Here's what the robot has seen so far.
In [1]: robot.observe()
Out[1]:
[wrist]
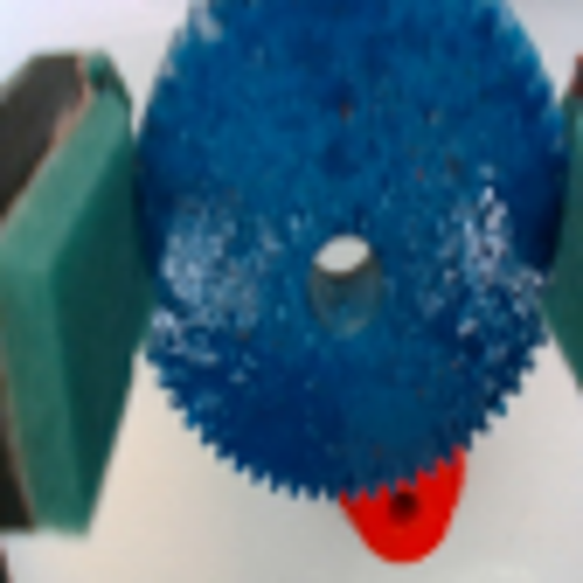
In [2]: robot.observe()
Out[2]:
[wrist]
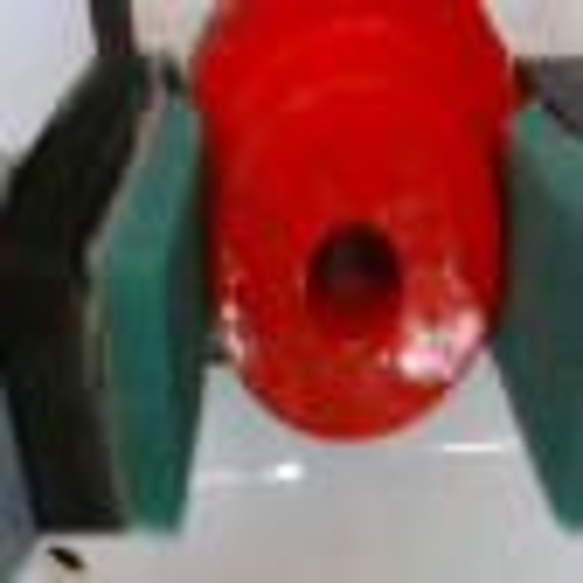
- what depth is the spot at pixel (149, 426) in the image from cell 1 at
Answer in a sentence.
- Its depth is about 319 millimetres.
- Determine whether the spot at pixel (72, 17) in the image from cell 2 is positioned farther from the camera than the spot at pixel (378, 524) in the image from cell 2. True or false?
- false
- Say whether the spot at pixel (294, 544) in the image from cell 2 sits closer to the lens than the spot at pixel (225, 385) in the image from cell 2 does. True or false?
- false
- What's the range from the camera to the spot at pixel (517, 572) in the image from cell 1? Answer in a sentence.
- The spot at pixel (517, 572) in the image from cell 1 sits about 397 millimetres away.
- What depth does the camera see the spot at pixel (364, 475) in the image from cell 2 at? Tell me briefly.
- 354 millimetres from the camera.
